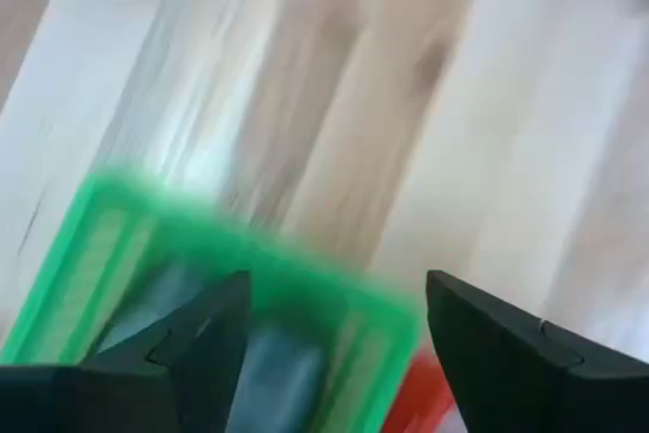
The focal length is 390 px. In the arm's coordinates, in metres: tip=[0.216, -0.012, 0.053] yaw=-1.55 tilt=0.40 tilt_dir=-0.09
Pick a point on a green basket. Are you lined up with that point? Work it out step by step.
Green basket: pixel (129, 227)
Spot straight below the gripper: (337, 281)
Offset right in the image ≈ -0.066 m
Offset up in the image ≈ 0.017 m
Image right, in the arm's axes = (cos(yaw), sin(yaw)) = (cos(-1.55), sin(-1.55)) = (0.021, -1.000)
Image up, in the arm's axes = (-sin(yaw), cos(yaw)) = (1.000, 0.021)
Move = offset right * image right + offset up * image up = -0.066 * (0.021, -1.000) + 0.017 * (1.000, 0.021) = (0.016, 0.066) m
Goal = tip + move = (0.216, -0.012) + (0.016, 0.066) = (0.232, 0.054) m
Distance to move = sqrt(0.016^2 + 0.066^2) = 0.068 m
Lined up (within 0.02 m)? 0.068 >= 0.02, so no
